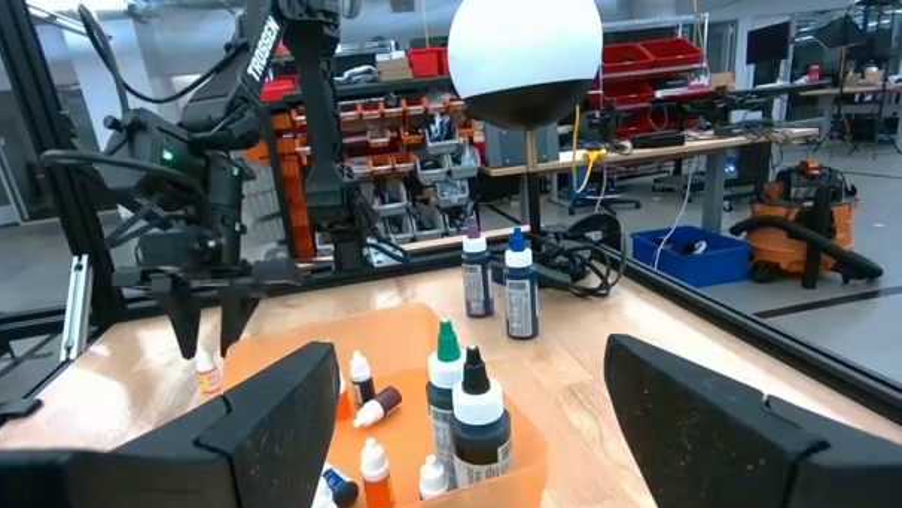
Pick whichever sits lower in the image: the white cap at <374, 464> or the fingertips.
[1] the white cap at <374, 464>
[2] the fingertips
[1]
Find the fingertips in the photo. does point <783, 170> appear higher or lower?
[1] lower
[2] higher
[2]
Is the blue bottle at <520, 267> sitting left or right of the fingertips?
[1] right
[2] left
[1]
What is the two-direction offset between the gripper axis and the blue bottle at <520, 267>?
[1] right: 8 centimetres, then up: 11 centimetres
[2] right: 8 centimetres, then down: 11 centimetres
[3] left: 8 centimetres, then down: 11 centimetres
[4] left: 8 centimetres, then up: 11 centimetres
[2]
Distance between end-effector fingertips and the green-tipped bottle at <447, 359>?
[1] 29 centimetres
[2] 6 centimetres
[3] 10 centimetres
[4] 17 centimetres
[4]
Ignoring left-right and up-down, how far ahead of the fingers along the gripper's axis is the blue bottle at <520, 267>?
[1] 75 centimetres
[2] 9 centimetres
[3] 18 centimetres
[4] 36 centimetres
[4]
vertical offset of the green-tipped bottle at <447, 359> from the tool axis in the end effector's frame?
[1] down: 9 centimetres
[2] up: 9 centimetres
[1]
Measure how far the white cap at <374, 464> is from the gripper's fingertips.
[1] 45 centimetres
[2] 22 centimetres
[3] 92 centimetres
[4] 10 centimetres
[2]
